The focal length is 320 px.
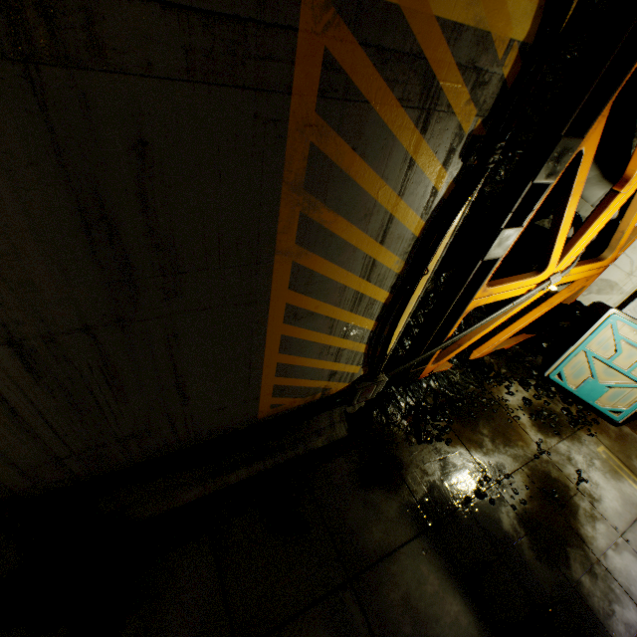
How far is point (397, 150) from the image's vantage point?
2.48 metres

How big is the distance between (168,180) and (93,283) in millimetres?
881

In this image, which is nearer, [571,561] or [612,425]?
[571,561]

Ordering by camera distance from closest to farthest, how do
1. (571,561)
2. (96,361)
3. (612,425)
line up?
(96,361) → (571,561) → (612,425)

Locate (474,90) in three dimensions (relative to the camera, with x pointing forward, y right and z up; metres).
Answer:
(2.41, 1.18, 1.73)

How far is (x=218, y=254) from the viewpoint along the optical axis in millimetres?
2410

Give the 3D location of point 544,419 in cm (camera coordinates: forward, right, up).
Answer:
(676, 481, -214)

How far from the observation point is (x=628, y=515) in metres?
5.59

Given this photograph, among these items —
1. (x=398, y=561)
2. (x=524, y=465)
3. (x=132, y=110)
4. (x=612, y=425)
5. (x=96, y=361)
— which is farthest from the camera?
(x=612, y=425)

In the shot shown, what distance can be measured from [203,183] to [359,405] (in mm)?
4851

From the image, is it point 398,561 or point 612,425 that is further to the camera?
point 612,425

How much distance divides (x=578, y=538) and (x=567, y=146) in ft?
19.3

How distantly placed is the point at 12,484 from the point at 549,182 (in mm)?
6576

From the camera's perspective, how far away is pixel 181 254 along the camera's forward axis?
2275 mm

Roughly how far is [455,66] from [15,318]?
134 inches

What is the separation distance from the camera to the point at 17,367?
232 centimetres

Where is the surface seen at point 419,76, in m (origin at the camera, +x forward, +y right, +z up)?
(2.15, 0.68, 1.63)

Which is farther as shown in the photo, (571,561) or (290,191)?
(571,561)

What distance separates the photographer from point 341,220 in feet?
8.91

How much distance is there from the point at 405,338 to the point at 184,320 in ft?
16.6

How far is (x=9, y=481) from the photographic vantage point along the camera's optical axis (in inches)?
123

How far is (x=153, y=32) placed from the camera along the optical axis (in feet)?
4.77

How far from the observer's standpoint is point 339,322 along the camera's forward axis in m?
3.80
